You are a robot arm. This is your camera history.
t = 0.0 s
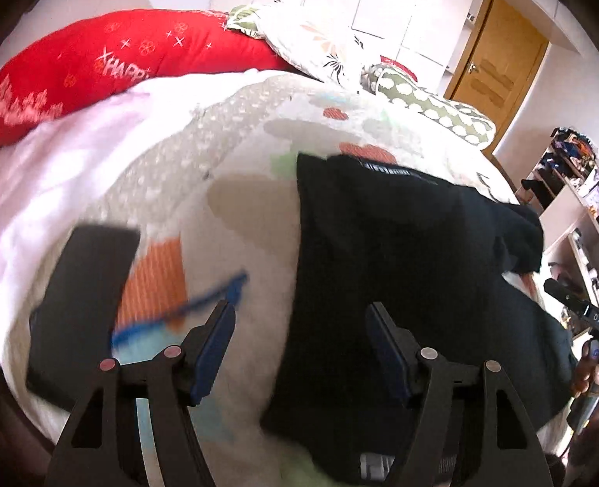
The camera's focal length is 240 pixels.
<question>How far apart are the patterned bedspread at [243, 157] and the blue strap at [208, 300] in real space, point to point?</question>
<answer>approx. 6.8 inches</answer>
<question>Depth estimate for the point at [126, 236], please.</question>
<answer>approx. 6.5 inches</answer>
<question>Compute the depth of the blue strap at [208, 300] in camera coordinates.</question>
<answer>approx. 5.9 inches</answer>
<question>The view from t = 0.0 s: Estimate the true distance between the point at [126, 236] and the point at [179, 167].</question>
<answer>approx. 4.0 inches</answer>
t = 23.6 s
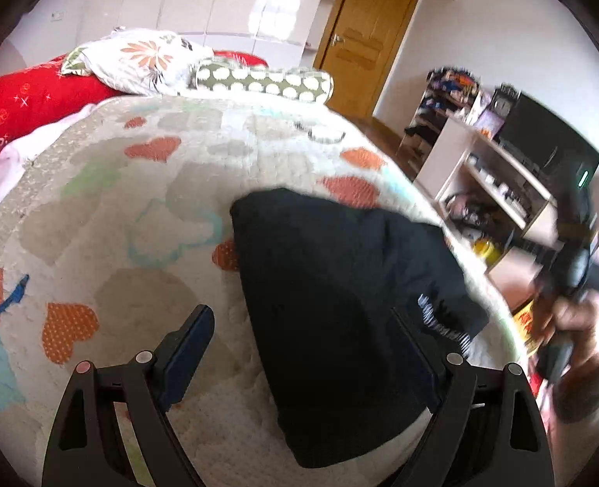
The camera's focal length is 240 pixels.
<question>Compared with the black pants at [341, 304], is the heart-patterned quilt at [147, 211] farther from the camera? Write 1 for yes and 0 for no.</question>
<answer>1</answer>
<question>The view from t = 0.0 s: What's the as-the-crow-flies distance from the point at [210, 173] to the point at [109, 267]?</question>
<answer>approx. 5.4 inches</answer>
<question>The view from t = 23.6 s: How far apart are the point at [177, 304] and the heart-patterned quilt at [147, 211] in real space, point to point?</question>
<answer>approx. 4.4 inches</answer>
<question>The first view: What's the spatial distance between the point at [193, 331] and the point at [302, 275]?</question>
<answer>approx. 4.0 inches</answer>
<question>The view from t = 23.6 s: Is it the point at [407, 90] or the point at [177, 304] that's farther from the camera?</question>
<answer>the point at [407, 90]</answer>
